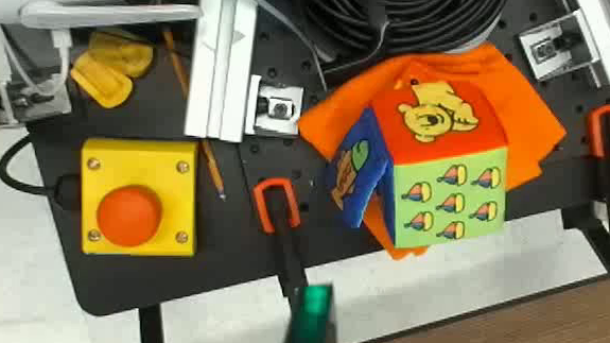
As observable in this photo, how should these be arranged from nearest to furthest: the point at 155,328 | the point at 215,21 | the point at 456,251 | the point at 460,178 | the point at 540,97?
1. the point at 460,178
2. the point at 215,21
3. the point at 540,97
4. the point at 155,328
5. the point at 456,251

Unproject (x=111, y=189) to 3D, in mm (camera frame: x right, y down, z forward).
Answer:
(-125, 13, 535)

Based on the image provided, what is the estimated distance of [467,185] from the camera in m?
0.494

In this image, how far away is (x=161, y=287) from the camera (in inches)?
23.47

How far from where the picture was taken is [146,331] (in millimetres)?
1044

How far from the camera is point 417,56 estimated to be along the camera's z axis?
566mm

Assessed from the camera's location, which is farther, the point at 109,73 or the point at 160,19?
the point at 109,73

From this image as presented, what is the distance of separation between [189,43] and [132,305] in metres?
0.197

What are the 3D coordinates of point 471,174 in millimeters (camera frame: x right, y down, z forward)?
(106, 2, 489)

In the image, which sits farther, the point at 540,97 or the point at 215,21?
the point at 540,97

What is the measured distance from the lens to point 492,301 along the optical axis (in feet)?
4.374

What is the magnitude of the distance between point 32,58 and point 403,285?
869mm

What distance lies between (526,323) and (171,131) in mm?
326

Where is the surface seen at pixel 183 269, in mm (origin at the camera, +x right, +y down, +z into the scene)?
(-90, 74, 596)

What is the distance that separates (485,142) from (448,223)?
0.061 meters

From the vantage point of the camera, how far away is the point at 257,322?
4.329 feet

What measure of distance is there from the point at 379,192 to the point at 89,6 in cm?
21.3

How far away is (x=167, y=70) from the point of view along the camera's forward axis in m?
0.578

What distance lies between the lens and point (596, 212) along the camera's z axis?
625 mm

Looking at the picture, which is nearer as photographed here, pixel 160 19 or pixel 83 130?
pixel 160 19

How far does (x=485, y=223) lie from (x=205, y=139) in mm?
210

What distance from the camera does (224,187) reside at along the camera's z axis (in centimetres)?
58.7

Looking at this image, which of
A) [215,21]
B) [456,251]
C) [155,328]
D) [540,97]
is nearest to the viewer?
[215,21]
